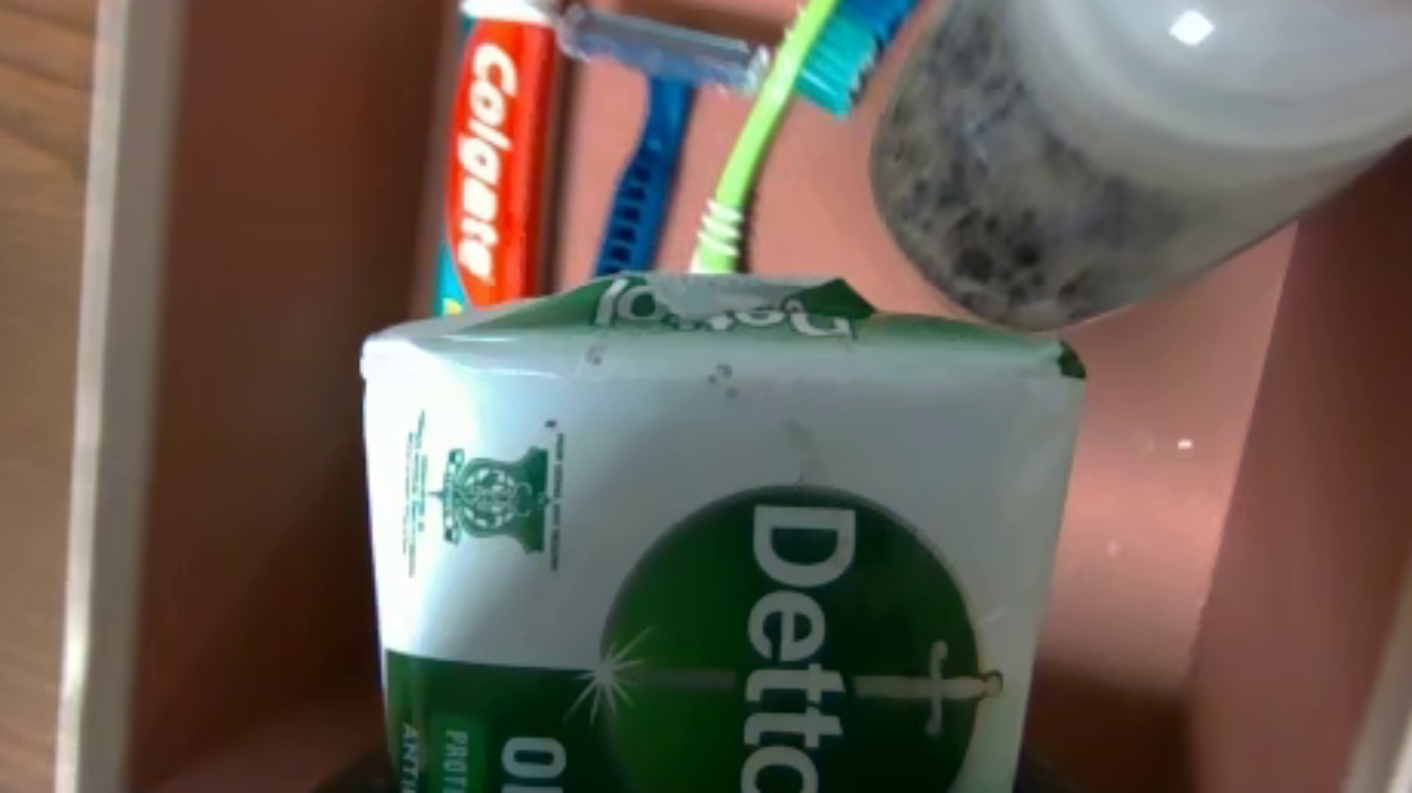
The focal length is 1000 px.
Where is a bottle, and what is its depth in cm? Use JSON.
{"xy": [1192, 47], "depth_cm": 8.2}
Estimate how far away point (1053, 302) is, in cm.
11.7
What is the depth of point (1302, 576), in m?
0.153
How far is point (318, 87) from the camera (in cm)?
19.1
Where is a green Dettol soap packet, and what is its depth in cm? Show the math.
Location: (721, 471)
Edges: (382, 637), (1035, 637)
Apparent size = 1035 − 382 = 653 px
Real size ≈ 4.8 cm
Depth = focal length × real size / apparent size = 1000 × 4.8 / 653 = 7.4 cm
